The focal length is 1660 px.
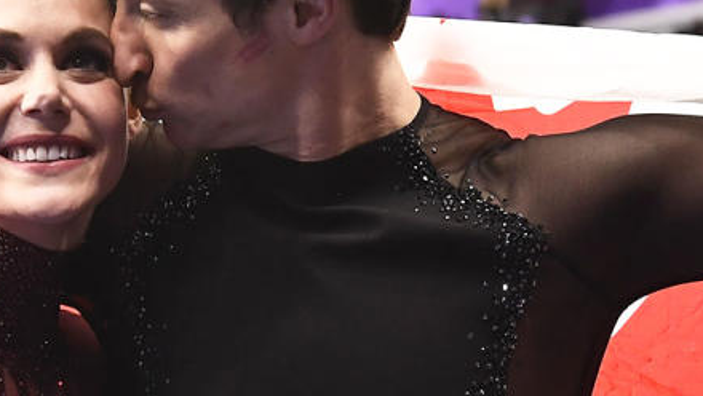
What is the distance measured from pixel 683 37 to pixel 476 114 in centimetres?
38

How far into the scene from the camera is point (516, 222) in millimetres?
1992

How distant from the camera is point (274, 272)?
6.72 feet

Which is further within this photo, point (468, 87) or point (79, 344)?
point (468, 87)

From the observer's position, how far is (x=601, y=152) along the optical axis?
196 centimetres

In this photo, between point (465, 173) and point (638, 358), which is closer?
point (465, 173)

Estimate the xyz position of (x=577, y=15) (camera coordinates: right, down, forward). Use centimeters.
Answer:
(139, -113, 1032)

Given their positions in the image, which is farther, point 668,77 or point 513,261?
point 668,77

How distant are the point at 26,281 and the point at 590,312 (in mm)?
697

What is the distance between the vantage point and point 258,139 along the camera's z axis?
2093 millimetres

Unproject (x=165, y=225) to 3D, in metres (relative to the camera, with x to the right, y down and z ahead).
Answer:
(-0.24, 0.04, 2.14)

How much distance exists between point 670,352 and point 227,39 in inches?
42.5

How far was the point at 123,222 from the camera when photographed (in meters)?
2.19

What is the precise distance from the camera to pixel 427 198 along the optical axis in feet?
6.70

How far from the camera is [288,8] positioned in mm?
2048

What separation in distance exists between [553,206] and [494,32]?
806 millimetres

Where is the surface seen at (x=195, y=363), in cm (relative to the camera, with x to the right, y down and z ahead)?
(-19, 21, 206)

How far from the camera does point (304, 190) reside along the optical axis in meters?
2.06

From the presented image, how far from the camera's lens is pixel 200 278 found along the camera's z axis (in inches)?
82.3

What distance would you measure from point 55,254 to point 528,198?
1.97 ft

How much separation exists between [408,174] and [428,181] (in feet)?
0.09
